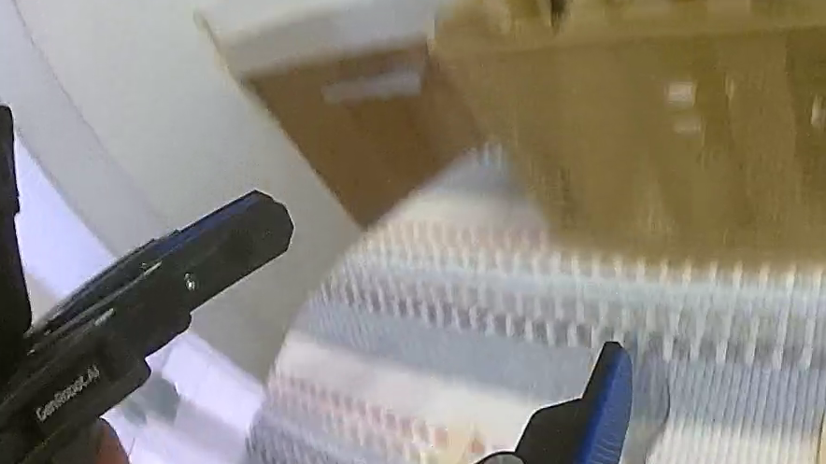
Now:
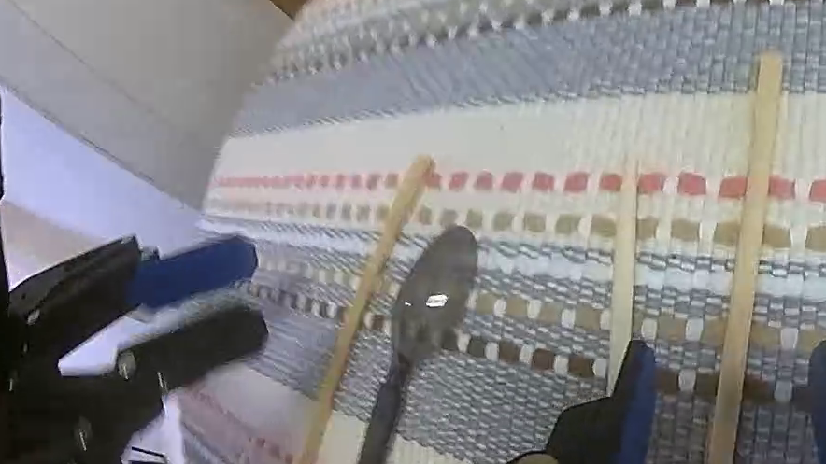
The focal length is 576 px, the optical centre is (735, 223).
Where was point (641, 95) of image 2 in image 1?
[729, 432]
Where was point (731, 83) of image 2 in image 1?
[799, 428]
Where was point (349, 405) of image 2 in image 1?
out of view
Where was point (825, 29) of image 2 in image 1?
out of view
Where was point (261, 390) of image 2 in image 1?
out of view
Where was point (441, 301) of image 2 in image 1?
out of view
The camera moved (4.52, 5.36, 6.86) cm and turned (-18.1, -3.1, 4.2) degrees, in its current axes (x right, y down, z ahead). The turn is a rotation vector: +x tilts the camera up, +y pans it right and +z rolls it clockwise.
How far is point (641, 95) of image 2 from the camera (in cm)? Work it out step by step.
Same point in image 1: (729, 432)
Lens distortion: too large to triangulate
Estimated depth ≈ 18.4 cm
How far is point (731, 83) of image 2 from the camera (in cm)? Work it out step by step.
Same point in image 1: (799, 428)
Lens distortion: too large to triangulate
Estimated depth ≈ 17.7 cm
